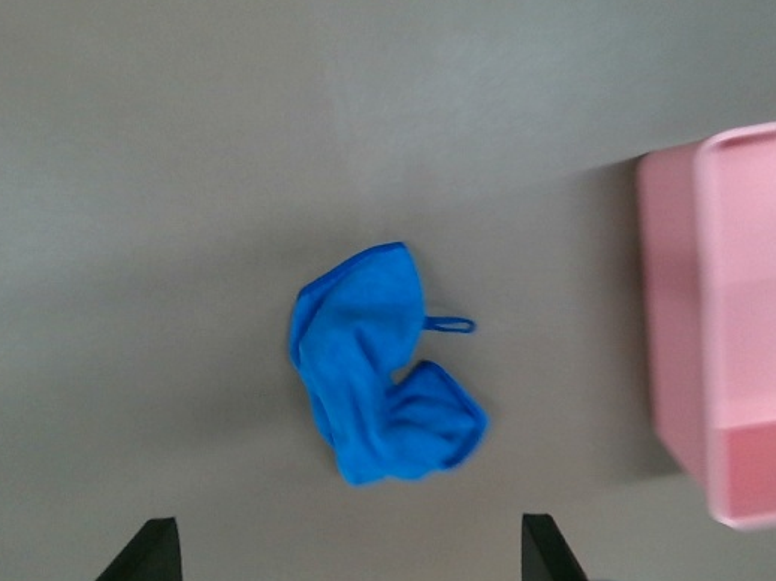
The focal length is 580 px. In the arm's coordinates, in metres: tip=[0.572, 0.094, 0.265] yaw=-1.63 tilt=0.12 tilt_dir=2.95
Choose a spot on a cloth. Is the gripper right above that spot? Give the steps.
Cloth: at (361, 320)
Where the gripper would land: (373, 336)
Offset right in the picture ≈ -0.008 m
Offset up in the picture ≈ 0.009 m
Picture right, in the arm's axes = (cos(yaw), sin(yaw)) = (cos(-1.63), sin(-1.63)) = (-0.059, -0.998)
Picture up, in the arm's axes = (-sin(yaw), cos(yaw)) = (0.998, -0.059)
Move = offset right × picture right + offset up × picture up = -0.008 × (-0.059, -0.998) + 0.009 × (0.998, -0.059) = (0.009, 0.007) m
New position = tip + move = (0.572, 0.094) + (0.009, 0.007) = (0.581, 0.101) m
Length of the move = √(0.009² + 0.007²) = 0.011 m
Lined up (within 0.02 m)? 0.011 < 0.02, so yes
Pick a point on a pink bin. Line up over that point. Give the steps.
Pink bin: at (752, 209)
Where the gripper would land: (373, 336)
Offset right in the picture ≈ 0.266 m
Offset up in the picture ≈ 0.071 m
Picture right, in the arm's axes = (cos(yaw), sin(yaw)) = (cos(-1.63), sin(-1.63)) = (-0.059, -0.998)
Picture up, in the arm's axes = (-sin(yaw), cos(yaw)) = (0.998, -0.059)
Move = offset right × picture right + offset up × picture up = 0.266 × (-0.059, -0.998) + 0.071 × (0.998, -0.059) = (0.055, -0.270) m
New position = tip + move = (0.572, 0.094) + (0.055, -0.270) = (0.627, -0.176) m
Length of the move = √(0.055² + (-0.270)²) = 0.276 m
Lined up before moving (within 0.02 m)? 0.276 ≥ 0.02, so no
